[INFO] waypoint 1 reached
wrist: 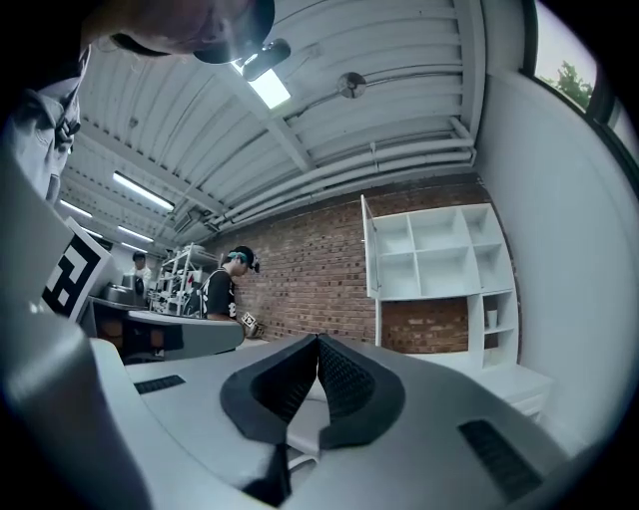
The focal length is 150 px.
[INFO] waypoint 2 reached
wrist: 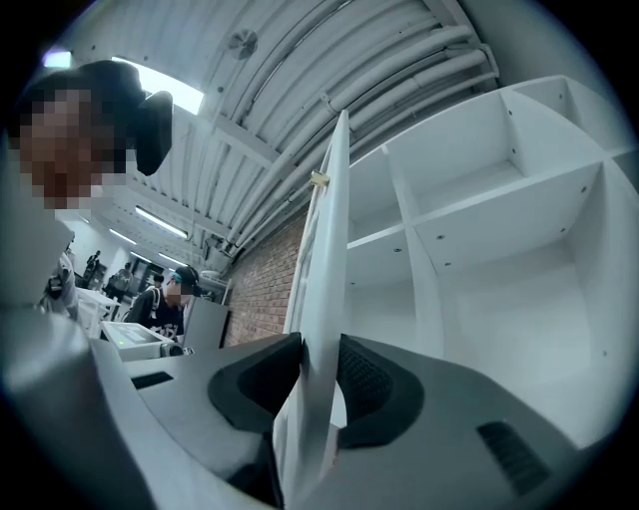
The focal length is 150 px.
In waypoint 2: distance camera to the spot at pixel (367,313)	0.5 m
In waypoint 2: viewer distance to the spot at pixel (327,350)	0.1 m
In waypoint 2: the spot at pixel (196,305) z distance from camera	1.6 m
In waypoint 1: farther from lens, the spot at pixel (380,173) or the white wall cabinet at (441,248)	the spot at pixel (380,173)
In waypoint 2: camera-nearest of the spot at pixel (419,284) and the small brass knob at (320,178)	the small brass knob at (320,178)
